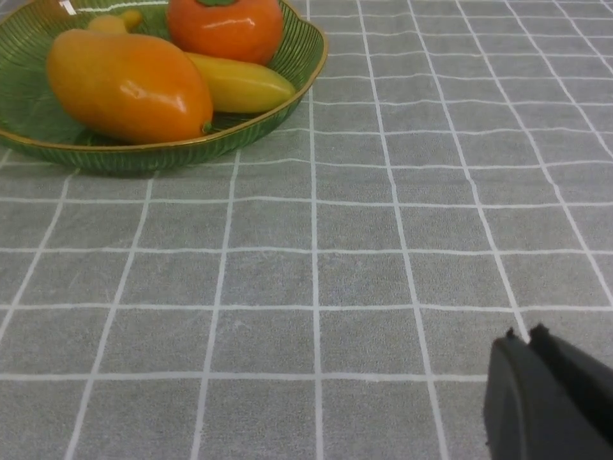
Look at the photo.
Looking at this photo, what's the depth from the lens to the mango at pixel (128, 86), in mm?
331

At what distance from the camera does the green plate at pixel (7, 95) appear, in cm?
40.1

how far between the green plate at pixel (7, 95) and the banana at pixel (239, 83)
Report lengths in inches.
6.4

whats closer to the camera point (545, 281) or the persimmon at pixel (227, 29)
point (545, 281)

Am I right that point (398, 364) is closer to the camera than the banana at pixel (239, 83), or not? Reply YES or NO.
YES

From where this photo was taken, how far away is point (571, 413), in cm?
8.5

